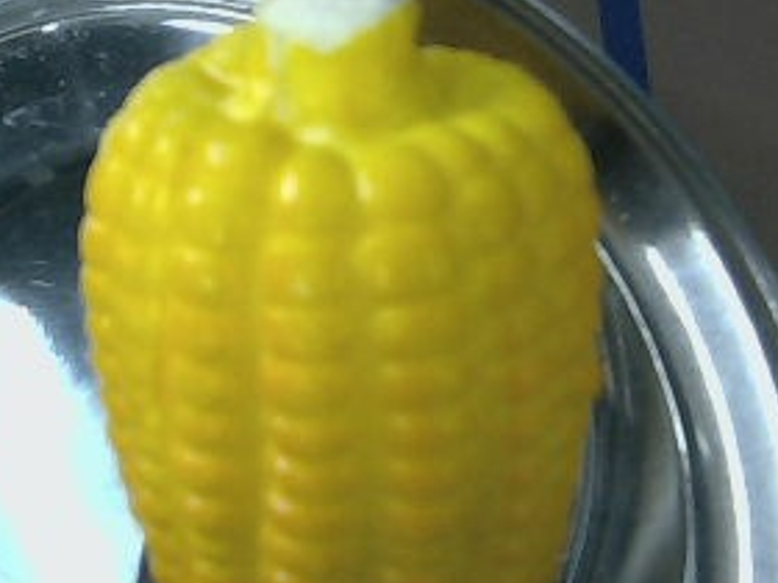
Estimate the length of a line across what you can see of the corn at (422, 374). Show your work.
True size ≈ 4.7 cm
Endpoints: (98, 374), (598, 374)
Apparent size = 598 - 98 = 500 px
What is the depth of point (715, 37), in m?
0.322
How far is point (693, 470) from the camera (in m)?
0.213
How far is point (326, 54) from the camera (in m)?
0.107
